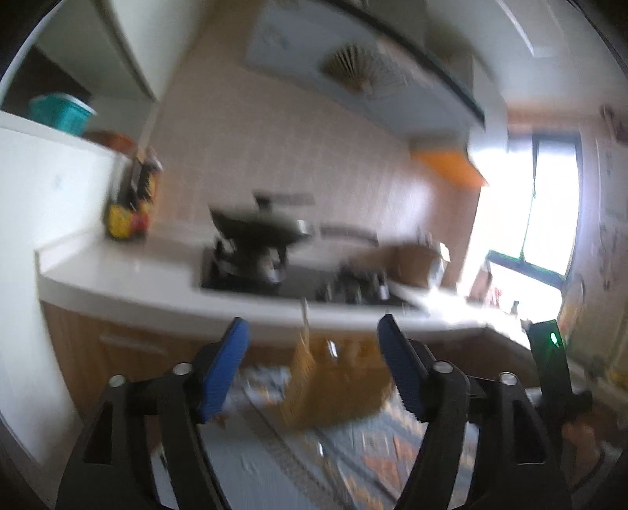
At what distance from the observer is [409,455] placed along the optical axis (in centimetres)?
27.5

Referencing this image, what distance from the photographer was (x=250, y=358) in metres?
0.44

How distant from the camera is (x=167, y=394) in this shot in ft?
0.20

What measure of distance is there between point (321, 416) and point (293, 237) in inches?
17.13

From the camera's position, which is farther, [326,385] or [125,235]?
[125,235]

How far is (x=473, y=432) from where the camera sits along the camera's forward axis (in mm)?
328

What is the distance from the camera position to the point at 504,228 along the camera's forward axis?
1.33 m

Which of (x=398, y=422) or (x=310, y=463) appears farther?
(x=398, y=422)

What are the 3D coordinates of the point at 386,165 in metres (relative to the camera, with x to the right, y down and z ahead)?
(0.364, -0.482, 1.121)

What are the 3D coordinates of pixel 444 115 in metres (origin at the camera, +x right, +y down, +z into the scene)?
(0.535, -0.599, 0.757)

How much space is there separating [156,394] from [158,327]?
1.142 ft

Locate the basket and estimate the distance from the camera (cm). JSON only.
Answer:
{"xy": [334, 388], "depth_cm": 29.4}

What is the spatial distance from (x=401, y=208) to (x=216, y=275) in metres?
1.03

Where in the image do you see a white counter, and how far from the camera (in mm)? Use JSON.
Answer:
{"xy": [137, 271], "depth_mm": 413}

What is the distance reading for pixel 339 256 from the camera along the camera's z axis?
1.15 metres

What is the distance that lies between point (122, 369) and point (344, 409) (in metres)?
0.43

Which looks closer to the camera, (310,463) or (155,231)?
(310,463)

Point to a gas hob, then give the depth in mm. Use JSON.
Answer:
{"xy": [246, 269], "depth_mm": 633}

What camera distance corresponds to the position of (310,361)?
271 mm

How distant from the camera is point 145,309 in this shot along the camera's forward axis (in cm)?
31.8
